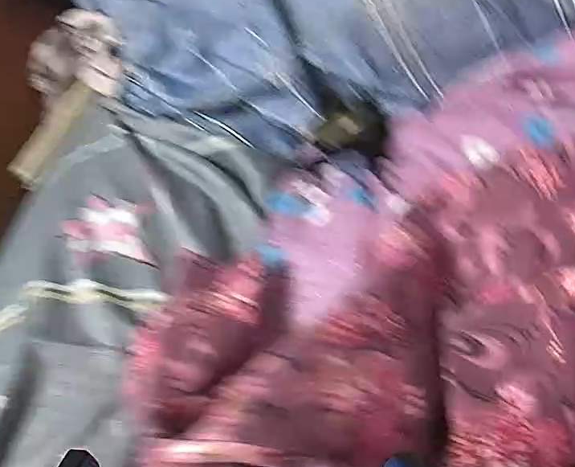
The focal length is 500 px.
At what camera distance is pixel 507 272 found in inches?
9.32

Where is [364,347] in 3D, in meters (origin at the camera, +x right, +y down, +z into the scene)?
(0.034, 0.048, 0.205)

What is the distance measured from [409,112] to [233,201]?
0.168 meters

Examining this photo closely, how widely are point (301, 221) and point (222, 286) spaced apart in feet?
0.299

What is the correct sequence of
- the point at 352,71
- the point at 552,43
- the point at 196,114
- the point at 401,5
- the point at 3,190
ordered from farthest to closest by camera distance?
1. the point at 3,190
2. the point at 196,114
3. the point at 352,71
4. the point at 401,5
5. the point at 552,43

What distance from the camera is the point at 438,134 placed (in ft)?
1.138

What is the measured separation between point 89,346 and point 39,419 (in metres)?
0.070

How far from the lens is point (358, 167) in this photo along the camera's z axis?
0.383 m

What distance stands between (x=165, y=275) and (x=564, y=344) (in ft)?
0.939

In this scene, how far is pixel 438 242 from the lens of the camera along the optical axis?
277 mm

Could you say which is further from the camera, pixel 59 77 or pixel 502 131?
pixel 59 77

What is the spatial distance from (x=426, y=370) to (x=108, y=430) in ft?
0.747

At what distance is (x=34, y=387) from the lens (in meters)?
0.330

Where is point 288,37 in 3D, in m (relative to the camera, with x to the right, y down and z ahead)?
(0.005, -0.179, 0.423)

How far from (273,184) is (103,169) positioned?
17.5 centimetres

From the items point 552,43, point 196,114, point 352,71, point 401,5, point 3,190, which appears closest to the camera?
point 552,43

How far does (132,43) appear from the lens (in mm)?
496

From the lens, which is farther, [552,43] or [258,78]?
[258,78]

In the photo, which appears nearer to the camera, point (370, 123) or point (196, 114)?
point (370, 123)

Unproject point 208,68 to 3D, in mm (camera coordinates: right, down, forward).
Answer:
(-74, -166, 465)

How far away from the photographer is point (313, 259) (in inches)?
13.43

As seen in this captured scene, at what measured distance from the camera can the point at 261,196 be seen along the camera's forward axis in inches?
16.49

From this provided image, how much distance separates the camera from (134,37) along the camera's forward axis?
0.491m
